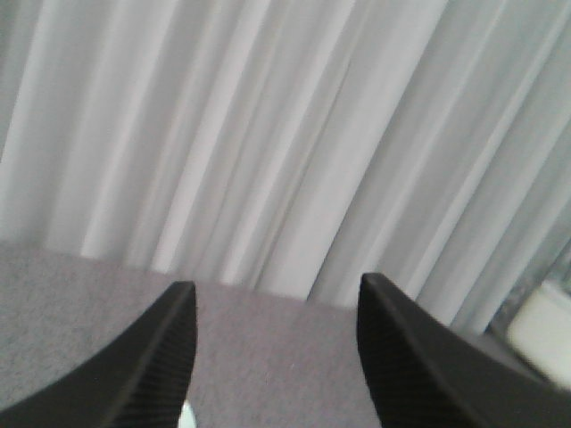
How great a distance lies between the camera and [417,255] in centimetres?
92.9

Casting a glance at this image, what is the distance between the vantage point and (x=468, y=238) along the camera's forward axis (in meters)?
0.954

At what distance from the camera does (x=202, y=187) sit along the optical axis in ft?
2.566

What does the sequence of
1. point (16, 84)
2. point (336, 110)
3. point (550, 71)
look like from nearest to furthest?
point (16, 84), point (336, 110), point (550, 71)

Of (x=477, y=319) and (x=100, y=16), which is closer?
(x=100, y=16)

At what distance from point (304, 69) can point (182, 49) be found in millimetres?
193

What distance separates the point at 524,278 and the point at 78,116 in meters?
0.966

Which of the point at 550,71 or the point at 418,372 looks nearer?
the point at 418,372

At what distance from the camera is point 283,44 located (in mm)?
728

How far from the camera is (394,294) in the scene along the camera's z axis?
0.105 m

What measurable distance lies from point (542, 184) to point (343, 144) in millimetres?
479

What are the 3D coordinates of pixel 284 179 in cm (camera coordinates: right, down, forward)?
(1.7, -2.8, 80.6)

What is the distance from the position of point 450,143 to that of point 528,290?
0.390 meters

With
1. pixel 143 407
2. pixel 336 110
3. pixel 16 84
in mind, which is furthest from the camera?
pixel 336 110

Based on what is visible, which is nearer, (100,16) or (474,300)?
(100,16)

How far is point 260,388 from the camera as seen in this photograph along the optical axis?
0.619 m

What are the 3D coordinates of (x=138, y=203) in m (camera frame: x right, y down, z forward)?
(-0.239, 0.015, 0.782)

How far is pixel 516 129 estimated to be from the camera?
34.69 inches

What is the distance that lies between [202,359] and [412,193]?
1.636 ft

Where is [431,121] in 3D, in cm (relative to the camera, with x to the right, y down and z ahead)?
(28.2, -13.3, 80.2)

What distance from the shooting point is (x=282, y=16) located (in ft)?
2.309

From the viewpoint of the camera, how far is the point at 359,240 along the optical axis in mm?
889

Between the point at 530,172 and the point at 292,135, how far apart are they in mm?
502
